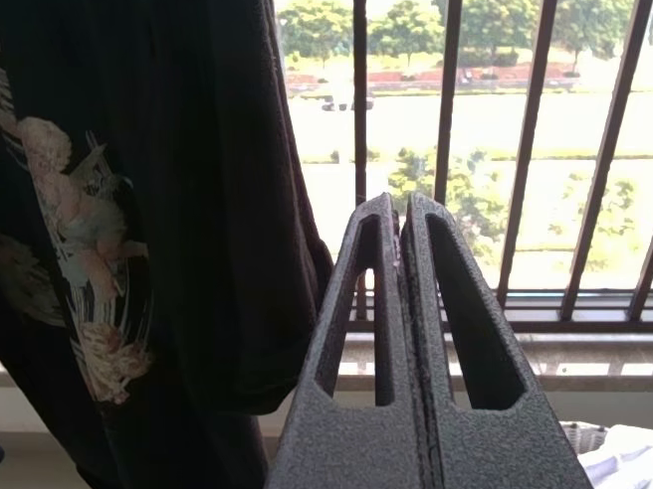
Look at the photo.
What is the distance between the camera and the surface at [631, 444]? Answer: 0.97 m.
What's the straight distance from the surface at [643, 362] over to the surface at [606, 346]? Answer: 0.07 m.
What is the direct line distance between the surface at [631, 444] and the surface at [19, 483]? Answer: 1.17 m.
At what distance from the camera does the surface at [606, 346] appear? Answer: 1.23 m.
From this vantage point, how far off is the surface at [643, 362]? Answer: 1.20 m.
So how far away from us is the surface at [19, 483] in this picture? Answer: 1.36 m.
